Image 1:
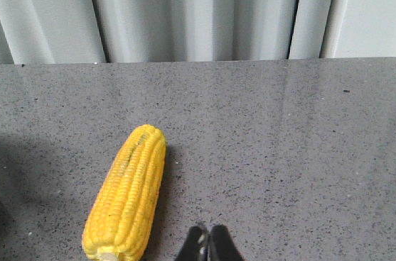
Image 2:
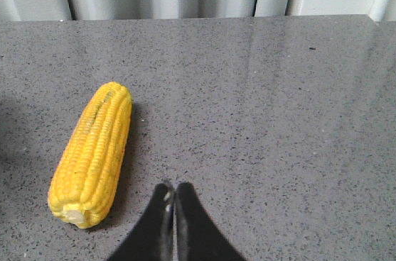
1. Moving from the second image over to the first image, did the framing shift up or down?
up
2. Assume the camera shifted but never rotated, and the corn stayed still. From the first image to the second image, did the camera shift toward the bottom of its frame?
yes
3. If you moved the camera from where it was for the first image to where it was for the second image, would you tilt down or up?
down
